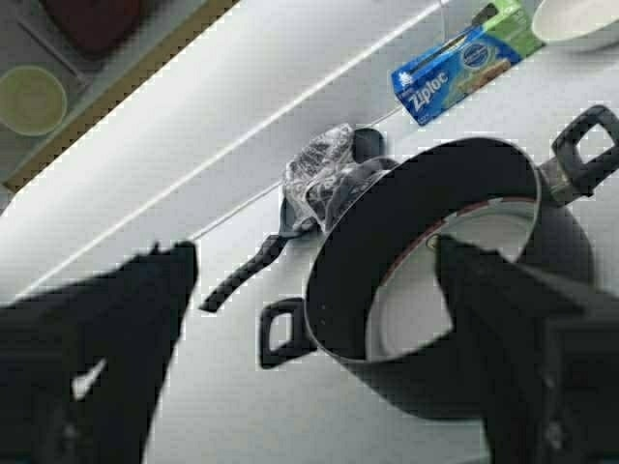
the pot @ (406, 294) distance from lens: 62 cm.
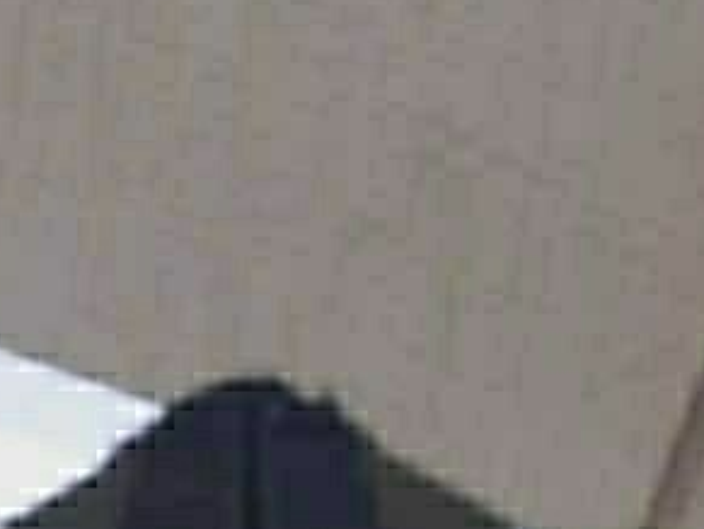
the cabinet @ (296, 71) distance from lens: 57 cm.
